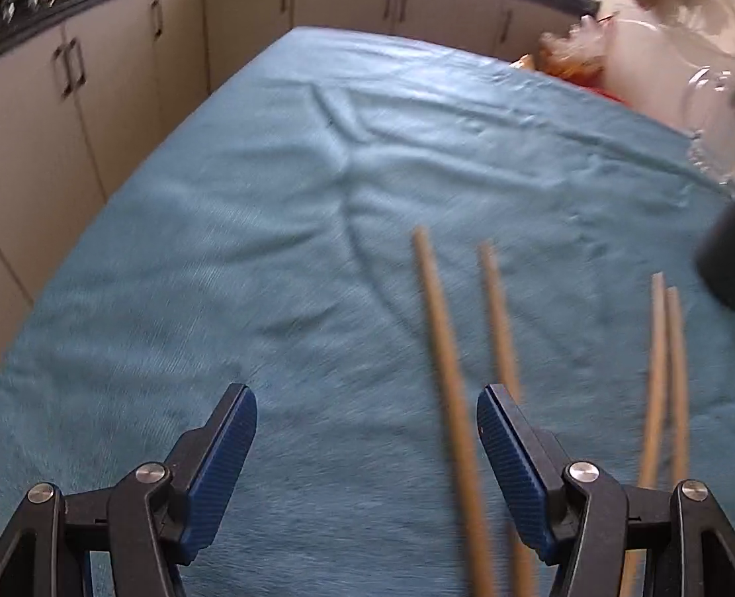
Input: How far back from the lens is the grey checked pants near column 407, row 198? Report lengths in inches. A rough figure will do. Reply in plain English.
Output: I can't see the grey checked pants here.
